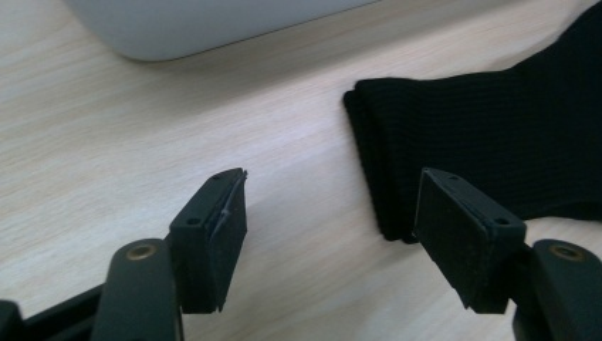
At what distance from the camera does point (553, 260) appear? Use a full sentence.
From the lens, point (553, 260) is about 6.0 centimetres away.
What's the range from the camera to point (189, 149)? Use a full sentence.
From where the picture was taken, point (189, 149) is about 13.1 centimetres away.
I'd like the distance from the camera to point (547, 145). Use a full sentence.
Measured from the camera, point (547, 145) is 15.4 centimetres away.
i need the depth for point (428, 209)
Use a full sentence.
Relative to the camera, point (428, 209) sits at a depth of 9.0 centimetres.
Estimate depth: point (418, 151). Use a full sentence.
The range from the camera to point (418, 151) is 14.3 centimetres.
which one is more distant point (266, 216) or point (270, 60)
Use a full sentence.
Measured from the camera, the farther of point (266, 216) and point (270, 60) is point (270, 60).
